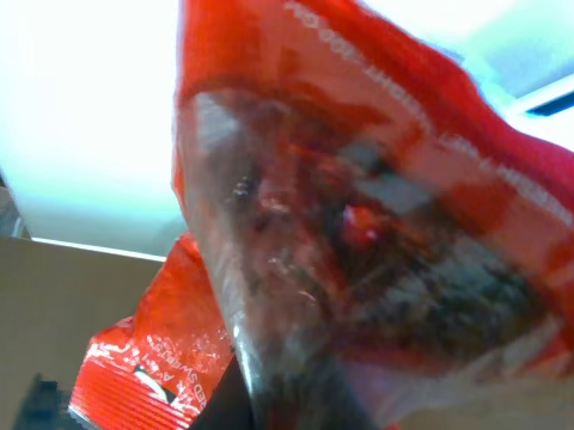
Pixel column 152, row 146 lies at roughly 35.4 cm from the camera.
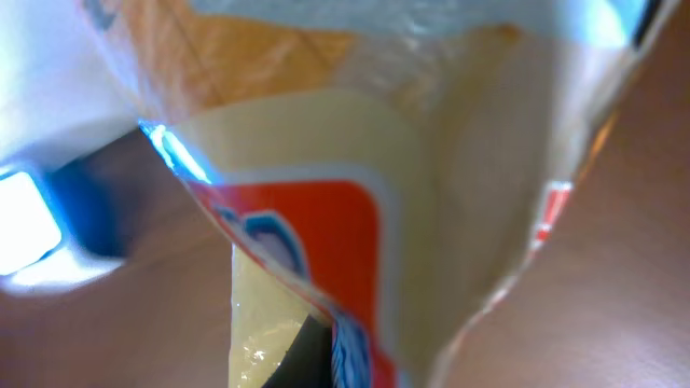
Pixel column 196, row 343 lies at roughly 36.2 cm from the camera.
